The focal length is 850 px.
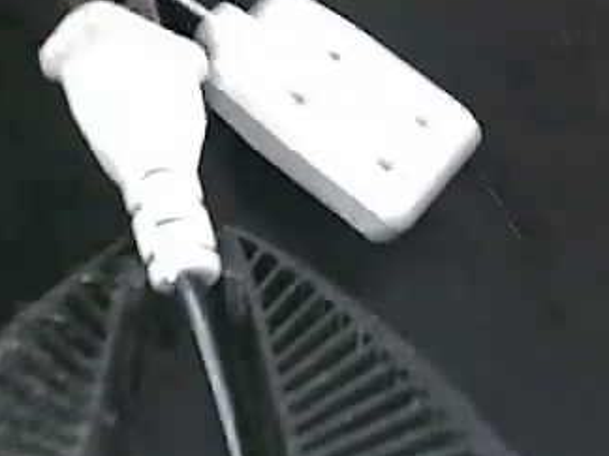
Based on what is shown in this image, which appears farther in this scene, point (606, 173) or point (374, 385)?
point (606, 173)

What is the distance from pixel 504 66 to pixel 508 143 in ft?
0.061

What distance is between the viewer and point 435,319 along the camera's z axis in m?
0.185

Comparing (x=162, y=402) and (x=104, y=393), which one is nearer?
(x=104, y=393)

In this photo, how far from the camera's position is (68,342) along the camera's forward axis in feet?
0.332

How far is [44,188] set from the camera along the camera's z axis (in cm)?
17.2

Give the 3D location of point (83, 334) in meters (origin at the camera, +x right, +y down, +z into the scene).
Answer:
(-0.026, 0.013, 0.103)

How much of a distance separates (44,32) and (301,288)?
9.7 centimetres

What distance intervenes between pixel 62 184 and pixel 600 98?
124 mm

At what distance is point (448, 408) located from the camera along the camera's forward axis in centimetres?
9.4

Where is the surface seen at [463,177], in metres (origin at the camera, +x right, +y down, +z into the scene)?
(0.035, -0.011, 0.192)

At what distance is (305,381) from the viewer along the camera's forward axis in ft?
0.324

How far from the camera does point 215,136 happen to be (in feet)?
0.595

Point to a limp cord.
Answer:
[222, 396]

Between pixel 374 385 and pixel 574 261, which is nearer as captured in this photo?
pixel 374 385

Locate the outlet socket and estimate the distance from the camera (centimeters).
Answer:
(350, 122), 17.0 centimeters

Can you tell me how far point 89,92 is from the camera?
13.2 centimetres

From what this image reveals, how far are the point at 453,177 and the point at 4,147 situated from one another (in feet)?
0.318

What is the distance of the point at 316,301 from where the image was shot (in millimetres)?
113
